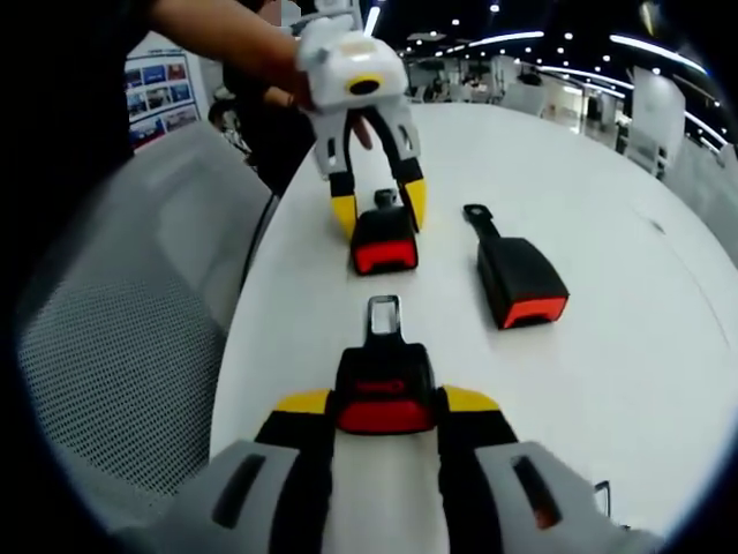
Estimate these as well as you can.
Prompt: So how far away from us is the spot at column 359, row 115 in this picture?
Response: Around 199 mm.

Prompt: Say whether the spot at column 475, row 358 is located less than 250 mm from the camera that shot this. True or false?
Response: True

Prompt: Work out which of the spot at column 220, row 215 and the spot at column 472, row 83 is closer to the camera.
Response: The spot at column 220, row 215 is in front.

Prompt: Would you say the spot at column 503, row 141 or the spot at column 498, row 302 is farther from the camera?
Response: The spot at column 503, row 141 is farther.

